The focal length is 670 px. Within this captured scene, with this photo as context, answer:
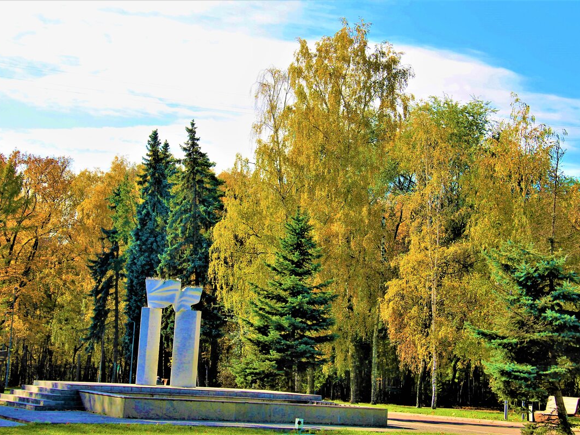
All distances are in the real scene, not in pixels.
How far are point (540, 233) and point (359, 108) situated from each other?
36.1ft

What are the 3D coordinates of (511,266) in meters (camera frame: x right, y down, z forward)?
(6.31, 1.39, 19.15)

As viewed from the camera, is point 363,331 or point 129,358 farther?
point 129,358

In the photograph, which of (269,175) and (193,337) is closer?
(193,337)

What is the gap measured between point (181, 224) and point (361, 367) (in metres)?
13.9

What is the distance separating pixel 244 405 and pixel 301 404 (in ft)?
7.21

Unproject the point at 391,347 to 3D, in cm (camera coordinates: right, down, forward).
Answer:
(586, 751, 3887)

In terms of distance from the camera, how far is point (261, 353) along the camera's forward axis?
26912 mm

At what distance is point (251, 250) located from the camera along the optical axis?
31.9 m

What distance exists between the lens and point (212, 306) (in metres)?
39.1

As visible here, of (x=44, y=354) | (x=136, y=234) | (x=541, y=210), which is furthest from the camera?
(x=44, y=354)

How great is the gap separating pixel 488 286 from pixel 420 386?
997 cm

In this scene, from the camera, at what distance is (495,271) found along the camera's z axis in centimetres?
1957

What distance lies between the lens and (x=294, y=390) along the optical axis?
110ft

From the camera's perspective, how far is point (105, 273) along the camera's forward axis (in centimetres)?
4619

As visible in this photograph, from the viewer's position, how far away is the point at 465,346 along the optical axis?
3081cm

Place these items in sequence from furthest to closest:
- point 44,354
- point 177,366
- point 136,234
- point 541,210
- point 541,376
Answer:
point 44,354 → point 136,234 → point 541,210 → point 177,366 → point 541,376

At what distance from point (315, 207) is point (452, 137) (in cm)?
1343

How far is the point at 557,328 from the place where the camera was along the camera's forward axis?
1821 cm

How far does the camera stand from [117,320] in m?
46.3

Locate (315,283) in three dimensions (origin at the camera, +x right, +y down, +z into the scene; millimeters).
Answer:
(1115, 2922, 29902)

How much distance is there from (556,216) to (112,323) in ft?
110

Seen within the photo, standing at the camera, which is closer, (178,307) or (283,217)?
(178,307)
